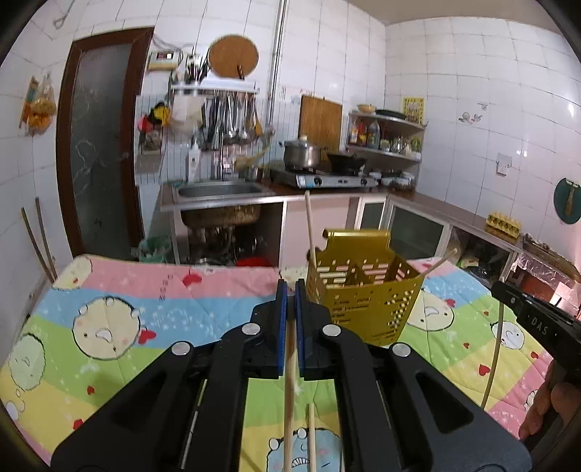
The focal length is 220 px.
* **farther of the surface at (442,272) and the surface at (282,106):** the surface at (282,106)
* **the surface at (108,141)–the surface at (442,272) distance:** 1.8 metres
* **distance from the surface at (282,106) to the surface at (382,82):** 1.3 metres
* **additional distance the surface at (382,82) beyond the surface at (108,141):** 0.9 metres
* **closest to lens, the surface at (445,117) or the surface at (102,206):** the surface at (102,206)
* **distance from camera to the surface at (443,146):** 1.6 metres
